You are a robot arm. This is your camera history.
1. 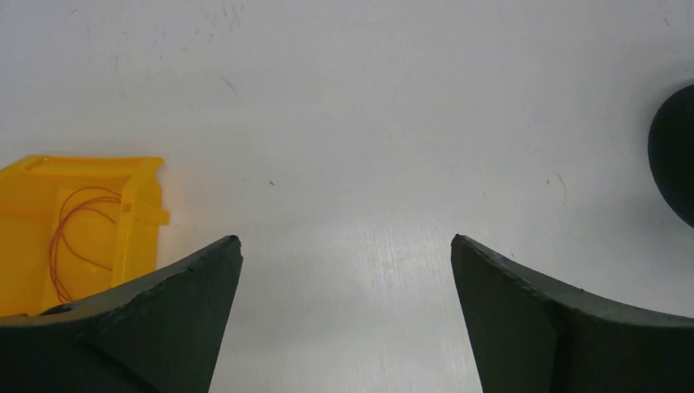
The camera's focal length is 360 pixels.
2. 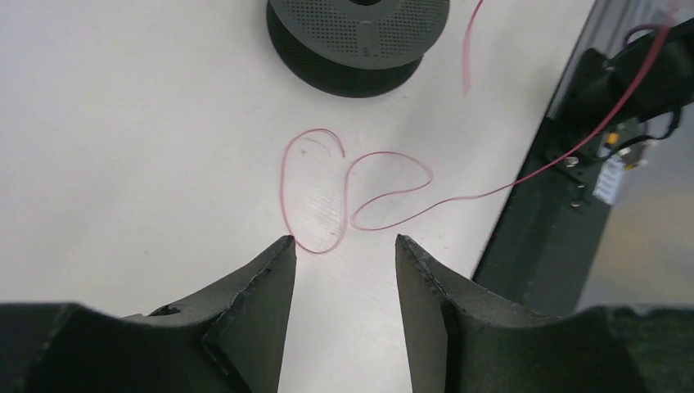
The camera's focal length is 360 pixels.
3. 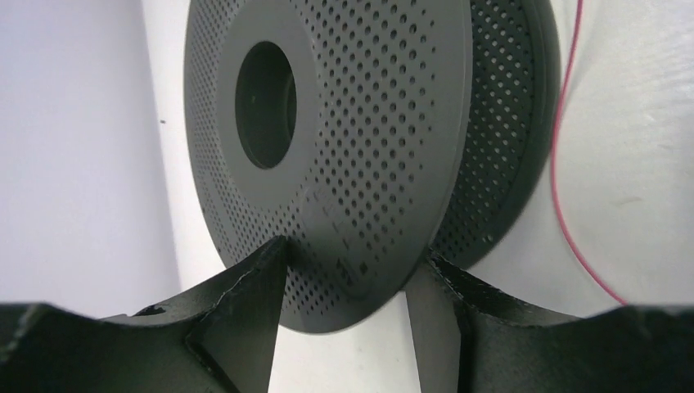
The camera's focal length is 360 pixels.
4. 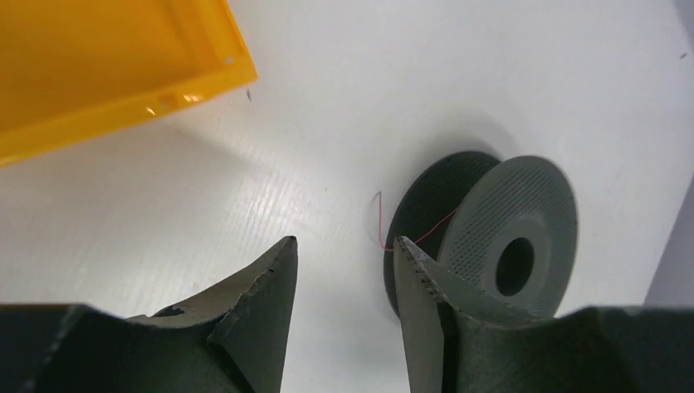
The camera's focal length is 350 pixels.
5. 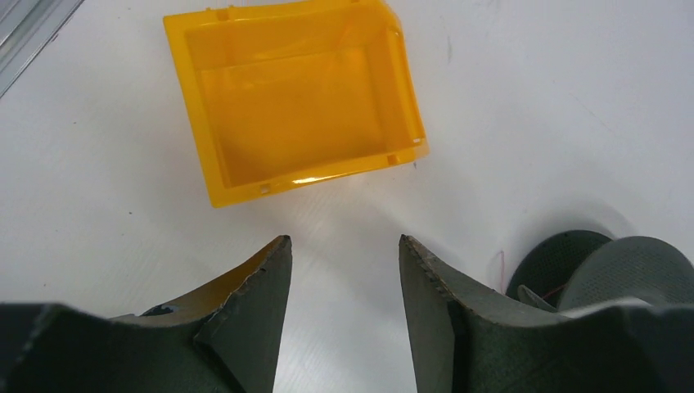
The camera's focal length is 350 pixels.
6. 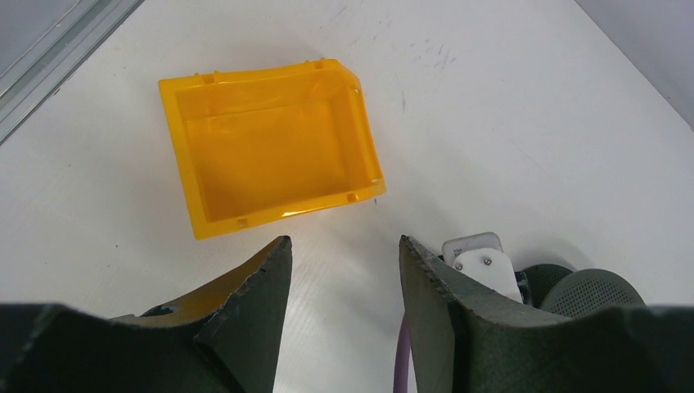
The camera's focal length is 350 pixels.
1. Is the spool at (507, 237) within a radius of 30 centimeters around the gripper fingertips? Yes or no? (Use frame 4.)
Yes
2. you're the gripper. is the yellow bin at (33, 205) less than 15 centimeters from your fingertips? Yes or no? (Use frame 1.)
No
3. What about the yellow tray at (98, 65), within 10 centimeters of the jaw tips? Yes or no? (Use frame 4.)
No
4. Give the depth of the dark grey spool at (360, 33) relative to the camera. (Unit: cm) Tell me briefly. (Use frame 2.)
The dark grey spool at (360, 33) has a depth from the camera of 35.2 centimeters.
